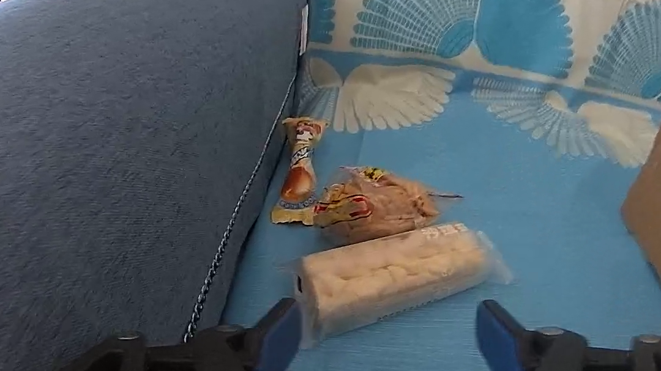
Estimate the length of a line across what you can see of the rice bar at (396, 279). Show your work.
Physical span ≈ 4.3 cm
Edge pixels: (382, 237), (406, 309)
Span in pixels = √((406 − 382)² + (309 − 237)²) = 76 px
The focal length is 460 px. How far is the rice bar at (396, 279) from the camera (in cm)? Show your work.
Distance = focal length × physical span / span in pixels = 460 × 4.3 / 76 = 26.0 cm
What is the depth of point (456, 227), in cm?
28.0
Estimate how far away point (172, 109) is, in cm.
16.7
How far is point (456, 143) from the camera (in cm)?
42.7
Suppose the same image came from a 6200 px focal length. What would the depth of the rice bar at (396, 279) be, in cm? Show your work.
Distance = focal length × physical span / span in pixels = 6200 × 4.3 / 76 = 350.8 cm
